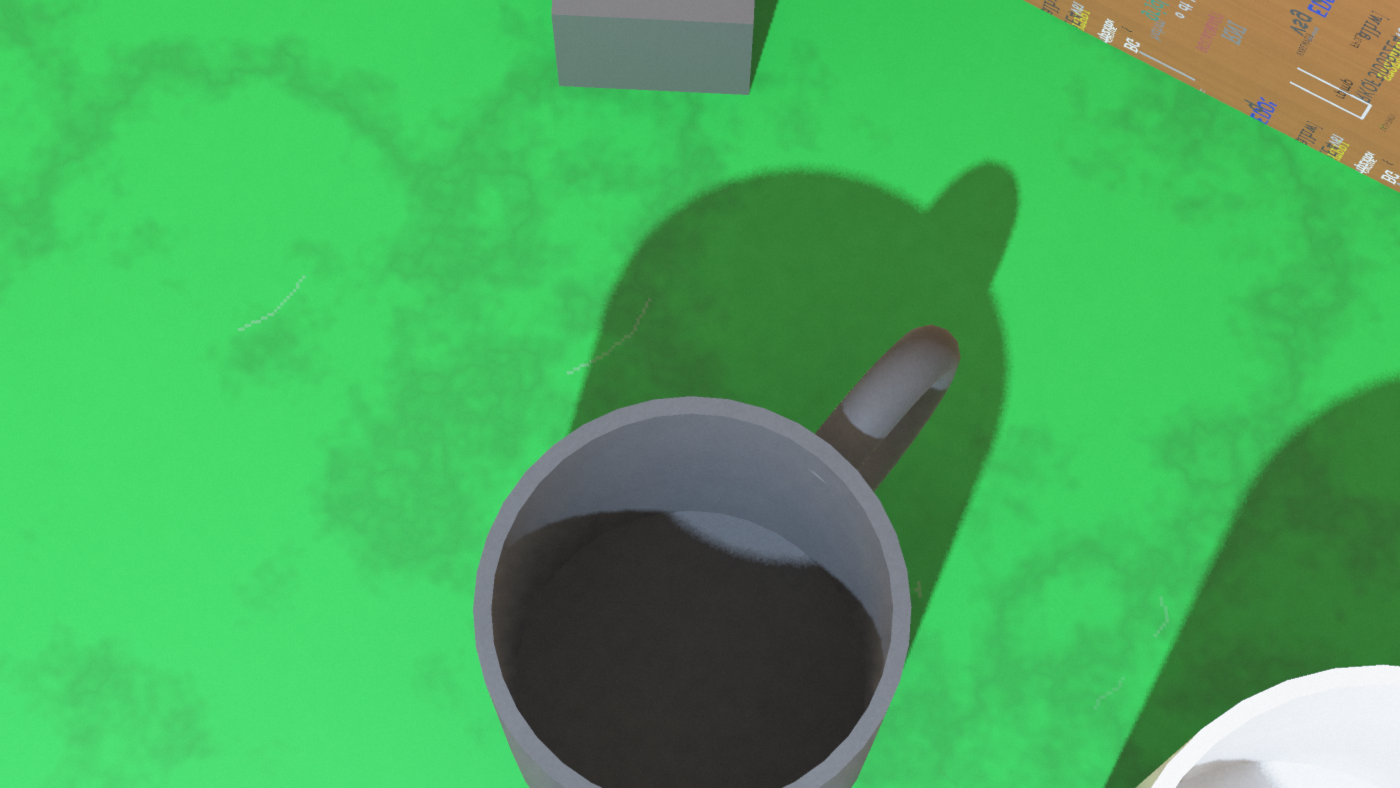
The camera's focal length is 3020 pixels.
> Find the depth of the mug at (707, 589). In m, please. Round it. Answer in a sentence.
It's about 0.57 metres away.
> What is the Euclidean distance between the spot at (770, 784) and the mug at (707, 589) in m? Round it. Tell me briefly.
0.04 metres
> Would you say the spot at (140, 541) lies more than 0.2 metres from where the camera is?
Yep
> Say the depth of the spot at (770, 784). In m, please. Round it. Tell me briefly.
About 0.56 metres from the camera.
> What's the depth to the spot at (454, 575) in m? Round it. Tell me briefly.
0.58 metres.
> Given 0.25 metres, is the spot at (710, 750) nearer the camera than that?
Nope
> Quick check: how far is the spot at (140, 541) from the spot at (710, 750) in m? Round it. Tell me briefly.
0.12 metres
